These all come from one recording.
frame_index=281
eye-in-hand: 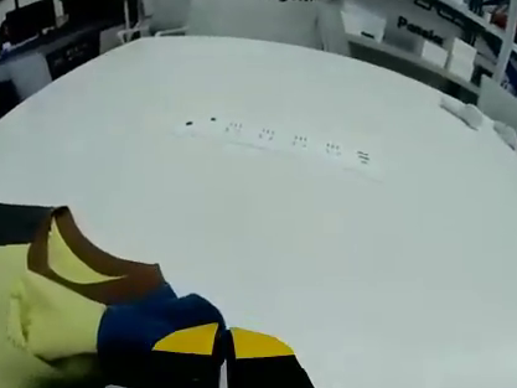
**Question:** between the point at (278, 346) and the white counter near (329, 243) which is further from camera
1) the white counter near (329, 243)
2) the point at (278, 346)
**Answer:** 1)

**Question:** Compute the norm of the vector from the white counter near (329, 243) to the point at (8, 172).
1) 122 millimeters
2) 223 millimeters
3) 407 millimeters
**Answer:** 3)

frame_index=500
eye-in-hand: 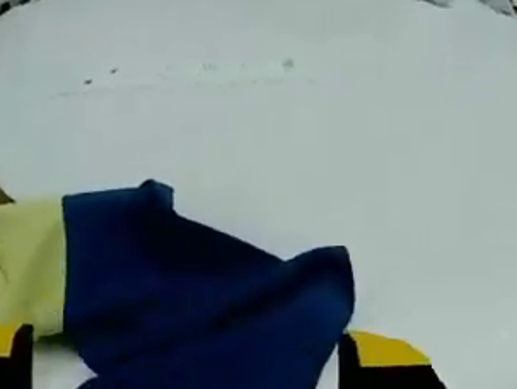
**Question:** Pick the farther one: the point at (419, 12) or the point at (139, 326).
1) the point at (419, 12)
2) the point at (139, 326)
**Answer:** 1)

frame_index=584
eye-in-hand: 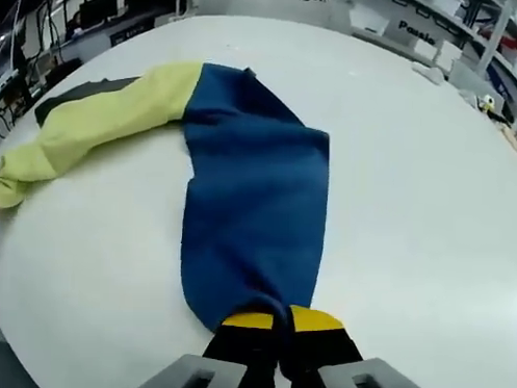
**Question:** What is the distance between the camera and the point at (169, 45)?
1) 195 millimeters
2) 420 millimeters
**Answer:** 2)

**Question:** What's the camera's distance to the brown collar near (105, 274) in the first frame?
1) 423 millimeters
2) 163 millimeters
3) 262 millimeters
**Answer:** 2)

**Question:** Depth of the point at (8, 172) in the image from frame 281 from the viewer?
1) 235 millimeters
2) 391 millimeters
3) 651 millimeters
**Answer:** 1)

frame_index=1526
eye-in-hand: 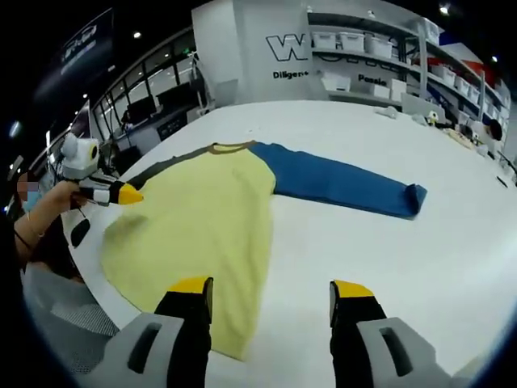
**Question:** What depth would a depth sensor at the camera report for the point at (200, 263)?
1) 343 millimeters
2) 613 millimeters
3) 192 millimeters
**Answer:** 3)

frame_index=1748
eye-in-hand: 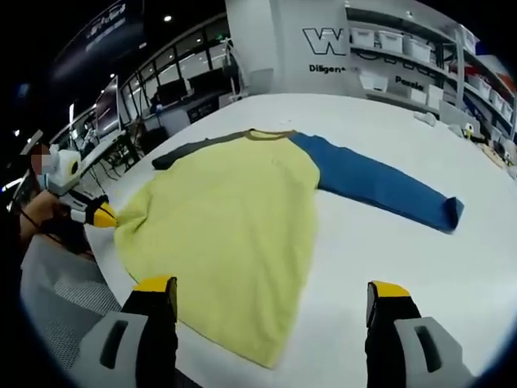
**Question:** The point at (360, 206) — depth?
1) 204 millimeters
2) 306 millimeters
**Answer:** 1)

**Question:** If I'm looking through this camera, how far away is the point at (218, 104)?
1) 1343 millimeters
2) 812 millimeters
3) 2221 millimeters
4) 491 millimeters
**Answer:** 3)

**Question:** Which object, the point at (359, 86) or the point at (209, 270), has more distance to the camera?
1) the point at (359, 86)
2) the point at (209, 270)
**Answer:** 1)

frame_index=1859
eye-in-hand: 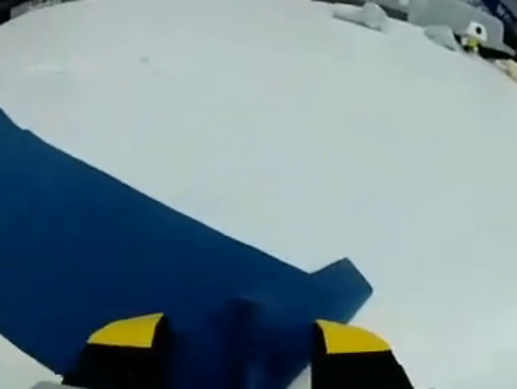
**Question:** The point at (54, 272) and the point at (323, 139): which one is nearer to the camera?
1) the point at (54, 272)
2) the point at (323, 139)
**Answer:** 1)

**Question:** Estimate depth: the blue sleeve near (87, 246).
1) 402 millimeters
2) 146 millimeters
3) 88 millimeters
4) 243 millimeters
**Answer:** 2)

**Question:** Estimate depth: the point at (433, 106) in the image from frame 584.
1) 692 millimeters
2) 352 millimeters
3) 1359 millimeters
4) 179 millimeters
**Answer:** 2)

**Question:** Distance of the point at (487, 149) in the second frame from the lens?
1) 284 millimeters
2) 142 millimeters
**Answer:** 1)

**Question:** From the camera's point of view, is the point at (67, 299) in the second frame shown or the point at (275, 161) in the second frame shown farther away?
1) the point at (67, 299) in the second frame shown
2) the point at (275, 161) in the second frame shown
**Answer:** 2)

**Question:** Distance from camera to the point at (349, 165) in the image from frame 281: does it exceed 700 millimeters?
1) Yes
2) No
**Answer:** 2)

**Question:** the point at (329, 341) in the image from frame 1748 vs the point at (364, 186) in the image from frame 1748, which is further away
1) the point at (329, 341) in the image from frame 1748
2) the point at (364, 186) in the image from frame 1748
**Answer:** 2)

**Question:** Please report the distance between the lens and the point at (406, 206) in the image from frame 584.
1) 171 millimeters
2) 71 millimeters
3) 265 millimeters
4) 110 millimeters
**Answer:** 1)

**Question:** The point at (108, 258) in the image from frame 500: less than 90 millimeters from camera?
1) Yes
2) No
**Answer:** 2)

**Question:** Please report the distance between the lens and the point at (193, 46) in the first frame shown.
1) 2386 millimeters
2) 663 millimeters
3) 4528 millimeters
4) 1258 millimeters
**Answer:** 2)

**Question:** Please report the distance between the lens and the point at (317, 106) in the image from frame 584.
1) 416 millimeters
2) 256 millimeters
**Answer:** 2)

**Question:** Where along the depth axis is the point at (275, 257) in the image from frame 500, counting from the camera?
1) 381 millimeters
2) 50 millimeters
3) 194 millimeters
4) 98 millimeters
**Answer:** 3)

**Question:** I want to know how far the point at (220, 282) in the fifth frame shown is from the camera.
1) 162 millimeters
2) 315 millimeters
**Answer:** 1)

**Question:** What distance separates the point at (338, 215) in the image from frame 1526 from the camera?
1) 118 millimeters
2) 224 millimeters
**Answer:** 2)

